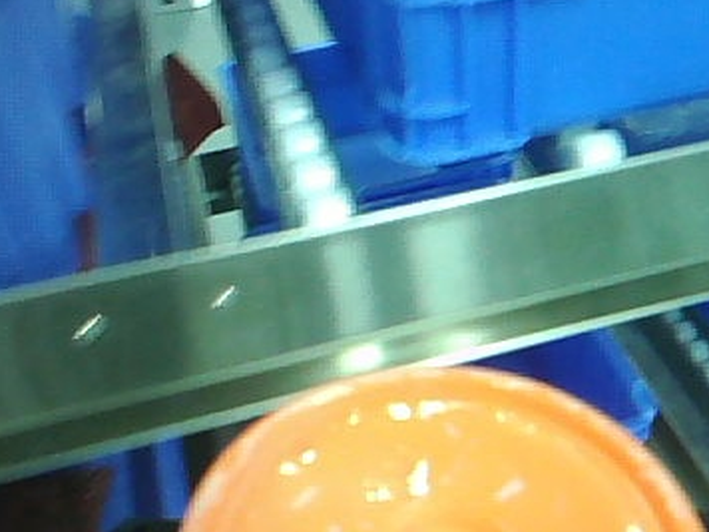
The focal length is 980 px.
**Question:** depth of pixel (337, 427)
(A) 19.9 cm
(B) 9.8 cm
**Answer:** B

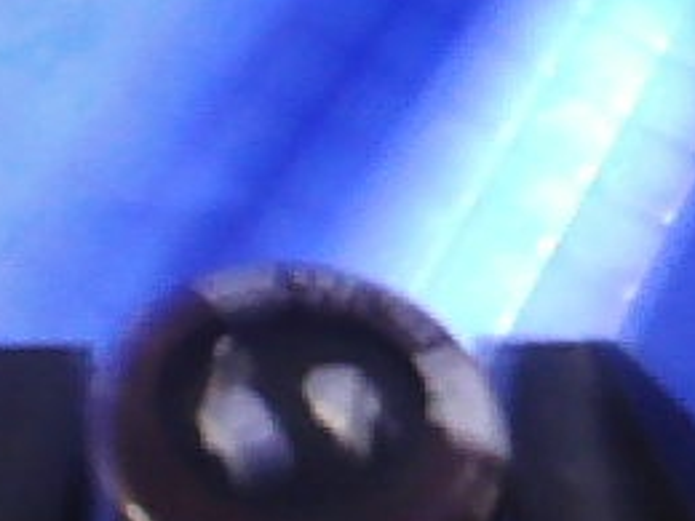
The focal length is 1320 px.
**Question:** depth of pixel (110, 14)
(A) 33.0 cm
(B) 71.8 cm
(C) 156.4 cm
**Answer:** A

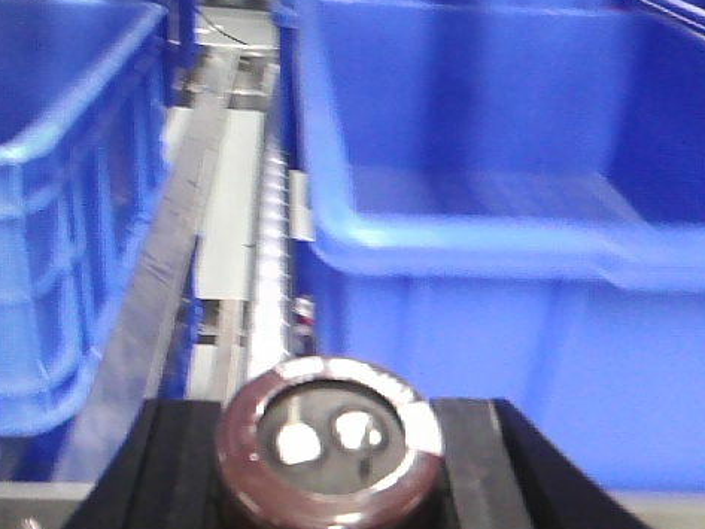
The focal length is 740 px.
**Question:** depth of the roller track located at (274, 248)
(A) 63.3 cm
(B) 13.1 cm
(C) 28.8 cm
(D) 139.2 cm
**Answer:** A

